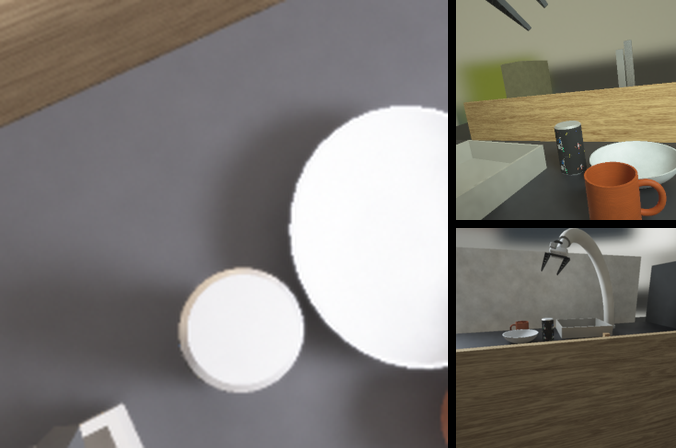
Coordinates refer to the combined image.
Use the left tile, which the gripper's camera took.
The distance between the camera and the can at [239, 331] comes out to 13.9 inches.
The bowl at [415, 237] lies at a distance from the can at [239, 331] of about 8.0 inches.
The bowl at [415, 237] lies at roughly 19.4 inches from the camera.
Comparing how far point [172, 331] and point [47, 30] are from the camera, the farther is point [47, 30].
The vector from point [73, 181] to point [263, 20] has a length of 7.6 inches.
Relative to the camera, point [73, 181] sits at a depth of 19.3 inches.
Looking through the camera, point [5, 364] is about 18.2 inches away.
